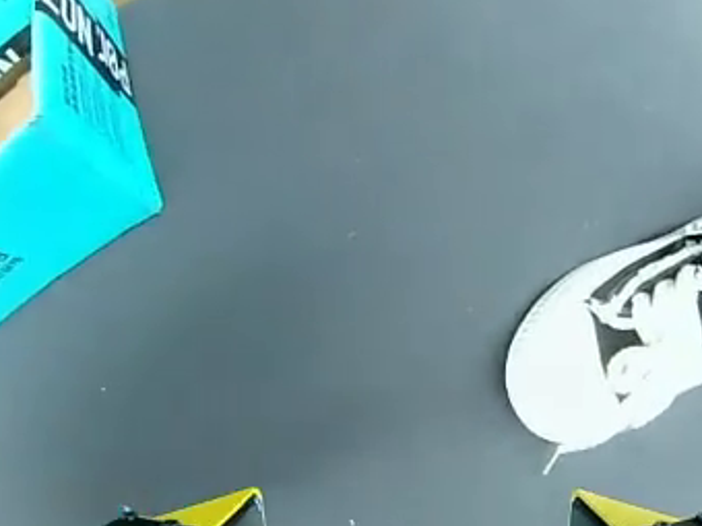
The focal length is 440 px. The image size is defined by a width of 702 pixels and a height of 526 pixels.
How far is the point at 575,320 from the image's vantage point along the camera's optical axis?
220 millimetres

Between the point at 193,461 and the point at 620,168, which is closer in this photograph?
the point at 193,461

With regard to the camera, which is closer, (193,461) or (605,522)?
(605,522)

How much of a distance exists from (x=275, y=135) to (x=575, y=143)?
212mm

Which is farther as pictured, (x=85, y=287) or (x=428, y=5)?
(x=428, y=5)

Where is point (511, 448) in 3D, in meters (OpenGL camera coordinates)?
(0.102, -0.119, -0.250)

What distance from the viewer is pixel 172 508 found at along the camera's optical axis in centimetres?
24.6

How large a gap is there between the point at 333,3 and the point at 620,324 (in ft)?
1.01

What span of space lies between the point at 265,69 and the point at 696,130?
0.37 m

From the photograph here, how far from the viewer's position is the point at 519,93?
0.958 ft

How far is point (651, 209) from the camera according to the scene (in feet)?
0.91

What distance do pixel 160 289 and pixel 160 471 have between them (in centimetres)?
12.0

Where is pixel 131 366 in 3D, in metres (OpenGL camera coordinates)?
(-0.150, -0.061, -0.262)

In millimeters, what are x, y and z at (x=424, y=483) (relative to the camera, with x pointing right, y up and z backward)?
(44, -139, -247)

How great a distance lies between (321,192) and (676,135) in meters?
0.30

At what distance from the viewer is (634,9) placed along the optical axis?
31.5cm

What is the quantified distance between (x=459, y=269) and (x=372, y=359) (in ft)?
0.26

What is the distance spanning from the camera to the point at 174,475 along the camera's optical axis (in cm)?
25.0

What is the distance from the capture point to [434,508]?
0.24 meters

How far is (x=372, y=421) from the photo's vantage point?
10.02 inches

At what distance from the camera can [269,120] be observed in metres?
0.29
